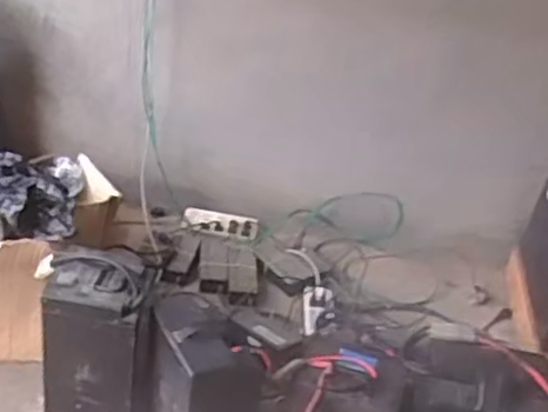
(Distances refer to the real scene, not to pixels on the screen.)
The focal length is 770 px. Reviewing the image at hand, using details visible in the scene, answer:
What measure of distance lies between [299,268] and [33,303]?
0.71 metres

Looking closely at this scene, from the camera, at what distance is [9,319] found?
5.396ft

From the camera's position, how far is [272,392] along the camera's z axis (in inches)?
63.40

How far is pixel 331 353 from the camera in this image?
5.403ft

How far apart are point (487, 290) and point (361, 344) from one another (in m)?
0.64

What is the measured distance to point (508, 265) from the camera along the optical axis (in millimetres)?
2153

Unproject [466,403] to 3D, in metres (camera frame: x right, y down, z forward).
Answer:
(0.343, 0.360, 1.468)

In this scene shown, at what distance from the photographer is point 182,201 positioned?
7.113 feet

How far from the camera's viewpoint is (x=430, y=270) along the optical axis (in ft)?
7.36

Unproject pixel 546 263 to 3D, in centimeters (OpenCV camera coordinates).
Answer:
(60.8, 13.2, 186.9)

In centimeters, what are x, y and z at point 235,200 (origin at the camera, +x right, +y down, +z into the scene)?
(-11.3, -1.4, 220.2)

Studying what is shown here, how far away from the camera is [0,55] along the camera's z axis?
7.219 ft

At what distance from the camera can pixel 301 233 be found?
7.444ft

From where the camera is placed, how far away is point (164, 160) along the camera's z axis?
2085 mm

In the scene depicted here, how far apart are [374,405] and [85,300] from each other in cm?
60.6

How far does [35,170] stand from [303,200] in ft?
2.71
